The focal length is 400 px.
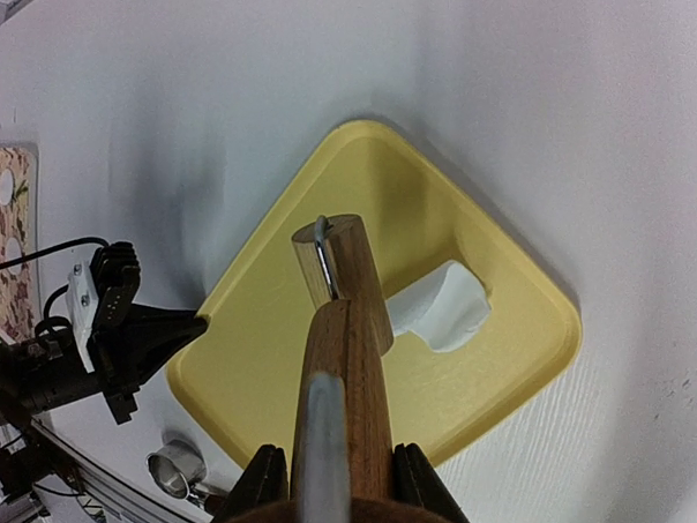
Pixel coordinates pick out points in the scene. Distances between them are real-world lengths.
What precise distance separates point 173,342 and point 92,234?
18.5 centimetres

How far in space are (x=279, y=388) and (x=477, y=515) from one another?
0.662 ft

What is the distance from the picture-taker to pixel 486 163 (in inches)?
9.35

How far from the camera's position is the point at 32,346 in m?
0.227

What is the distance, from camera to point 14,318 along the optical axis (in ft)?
1.562

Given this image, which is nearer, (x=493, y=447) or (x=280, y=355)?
(x=493, y=447)

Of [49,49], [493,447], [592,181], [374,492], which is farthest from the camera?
[49,49]

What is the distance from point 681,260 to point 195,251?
0.373 m

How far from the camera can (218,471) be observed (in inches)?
14.42

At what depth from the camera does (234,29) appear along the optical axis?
0.281m

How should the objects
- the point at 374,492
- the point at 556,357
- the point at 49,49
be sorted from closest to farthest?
1. the point at 374,492
2. the point at 556,357
3. the point at 49,49

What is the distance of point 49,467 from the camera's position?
0.481 m

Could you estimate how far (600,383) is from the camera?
232 mm

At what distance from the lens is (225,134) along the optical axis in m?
0.297

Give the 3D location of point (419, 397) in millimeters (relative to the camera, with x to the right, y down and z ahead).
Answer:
(52, 99, 276)

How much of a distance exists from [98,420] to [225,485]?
0.219 meters

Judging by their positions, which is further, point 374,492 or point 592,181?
point 592,181

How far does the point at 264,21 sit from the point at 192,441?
407 mm

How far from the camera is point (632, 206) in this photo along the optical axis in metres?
0.209

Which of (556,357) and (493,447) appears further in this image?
(493,447)

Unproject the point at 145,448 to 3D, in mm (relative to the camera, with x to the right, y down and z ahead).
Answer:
(-246, 228, 406)

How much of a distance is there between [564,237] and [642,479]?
214 mm

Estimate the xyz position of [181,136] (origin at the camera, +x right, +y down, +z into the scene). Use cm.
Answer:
(-14.4, -10.8, 31.3)
